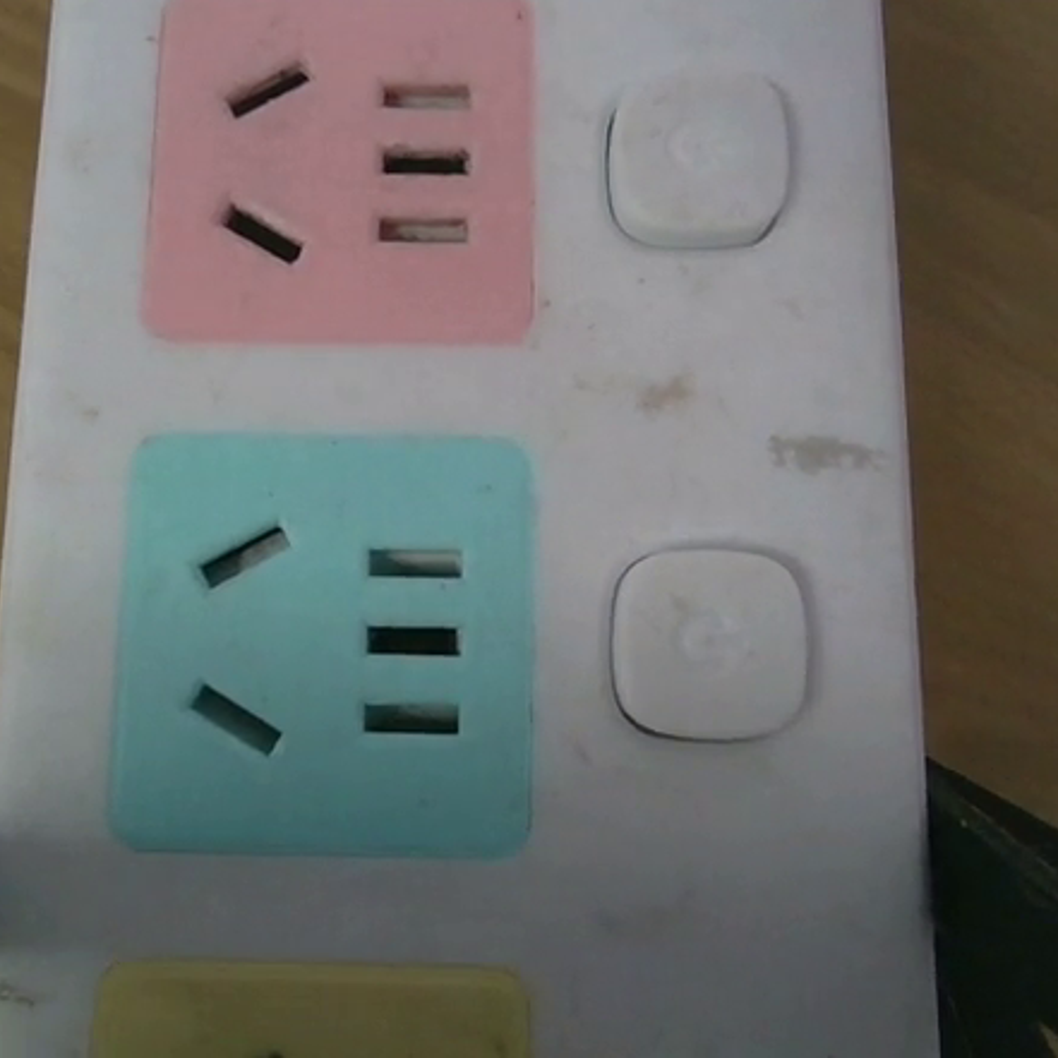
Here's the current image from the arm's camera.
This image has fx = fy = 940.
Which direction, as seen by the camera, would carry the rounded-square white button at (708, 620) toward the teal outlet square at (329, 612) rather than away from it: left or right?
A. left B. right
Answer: A. left
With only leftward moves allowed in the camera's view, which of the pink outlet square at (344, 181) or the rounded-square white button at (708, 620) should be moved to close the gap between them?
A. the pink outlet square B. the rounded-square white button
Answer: B. the rounded-square white button
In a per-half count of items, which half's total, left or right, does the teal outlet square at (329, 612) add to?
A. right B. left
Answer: B. left
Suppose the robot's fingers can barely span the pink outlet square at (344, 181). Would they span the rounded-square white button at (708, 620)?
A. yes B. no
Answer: A. yes
